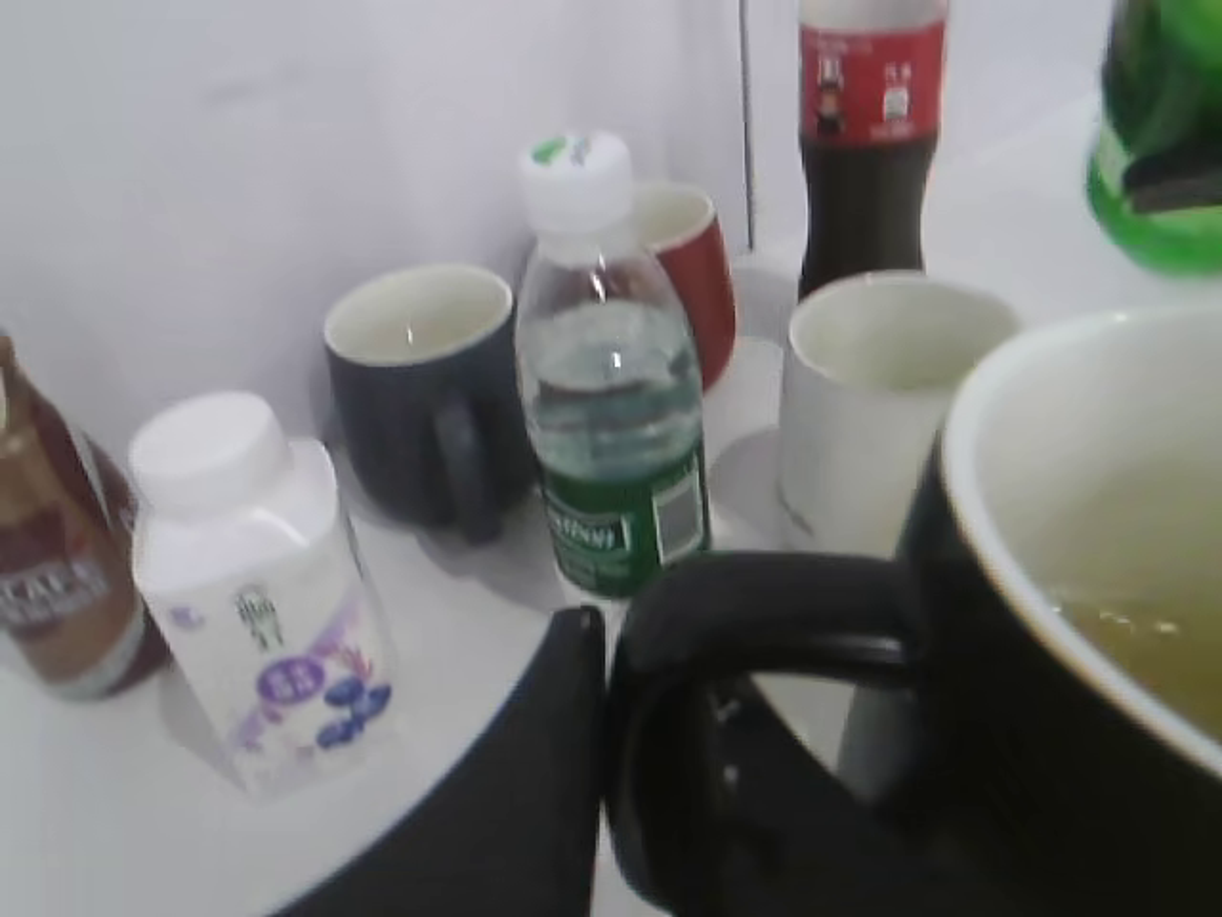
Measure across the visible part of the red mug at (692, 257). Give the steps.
Real span ≈ 8.9 cm
Edge pixels: (663, 185), (730, 353)
Span in the image = √((730 - 663)² + (353 - 185)²) = 181 px
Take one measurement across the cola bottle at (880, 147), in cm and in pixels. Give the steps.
Real span ≈ 5.8 cm
Edge pixels: (800, 147), (934, 147)
Span in the image = 934 - 800 = 134 px
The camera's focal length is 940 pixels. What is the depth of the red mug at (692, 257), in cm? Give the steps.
Depth = focal length × real span / span in the image = 940 × 8.9 / 181 = 46.2 cm
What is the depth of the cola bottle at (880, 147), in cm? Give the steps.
Depth = focal length × real span / span in the image = 940 × 5.8 / 134 = 40.7 cm
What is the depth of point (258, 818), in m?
0.298
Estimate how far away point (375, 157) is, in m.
0.424
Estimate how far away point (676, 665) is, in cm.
8.5
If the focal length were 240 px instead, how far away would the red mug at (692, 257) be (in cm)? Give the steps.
Depth = focal length × real span / span in the image = 240 × 8.9 / 181 = 11.8 cm
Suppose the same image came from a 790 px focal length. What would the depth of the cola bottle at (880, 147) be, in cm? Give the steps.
Depth = focal length × real span / span in the image = 790 × 5.8 / 134 = 34.2 cm
